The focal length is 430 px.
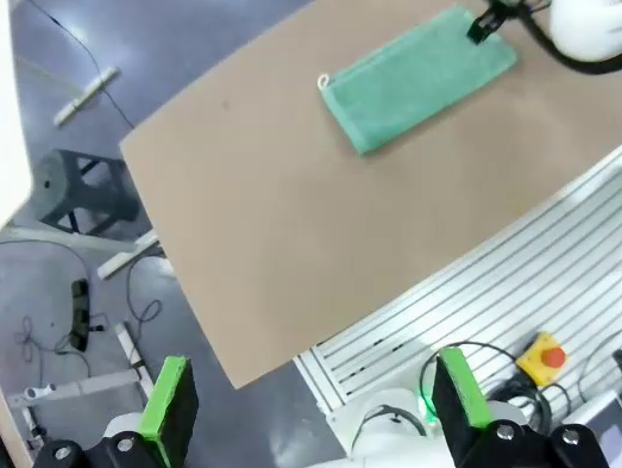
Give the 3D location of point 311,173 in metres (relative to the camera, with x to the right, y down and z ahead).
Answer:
(0.000, -0.110, 0.778)

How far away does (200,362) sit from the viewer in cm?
176.0

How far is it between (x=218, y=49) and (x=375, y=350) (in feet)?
5.454

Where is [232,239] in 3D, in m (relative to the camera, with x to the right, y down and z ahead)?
(-0.147, 0.011, 0.800)

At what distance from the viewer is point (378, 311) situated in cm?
84.7

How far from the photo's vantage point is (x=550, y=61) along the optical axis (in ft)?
2.261

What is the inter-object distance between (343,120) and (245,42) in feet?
4.485

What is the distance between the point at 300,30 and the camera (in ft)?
2.717

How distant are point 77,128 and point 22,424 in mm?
1752

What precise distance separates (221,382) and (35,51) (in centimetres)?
248.8

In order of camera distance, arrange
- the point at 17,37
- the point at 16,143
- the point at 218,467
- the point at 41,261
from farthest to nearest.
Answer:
the point at 17,37
the point at 41,261
the point at 218,467
the point at 16,143

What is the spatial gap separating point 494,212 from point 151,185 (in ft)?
2.206

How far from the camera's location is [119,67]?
2.091 metres

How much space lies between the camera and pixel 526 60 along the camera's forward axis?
2.303ft

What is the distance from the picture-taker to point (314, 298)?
0.744 metres

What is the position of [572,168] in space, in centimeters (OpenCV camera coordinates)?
(45.8, -11.8, 65.7)

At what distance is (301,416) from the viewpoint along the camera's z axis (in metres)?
1.639

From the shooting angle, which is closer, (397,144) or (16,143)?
(397,144)

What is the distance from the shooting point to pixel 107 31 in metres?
2.167

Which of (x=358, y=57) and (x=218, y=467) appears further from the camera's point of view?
(x=218, y=467)

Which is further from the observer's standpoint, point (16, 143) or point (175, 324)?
point (175, 324)

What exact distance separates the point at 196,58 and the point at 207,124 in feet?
4.312

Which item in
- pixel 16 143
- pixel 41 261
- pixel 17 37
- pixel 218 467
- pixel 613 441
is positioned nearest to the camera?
pixel 613 441
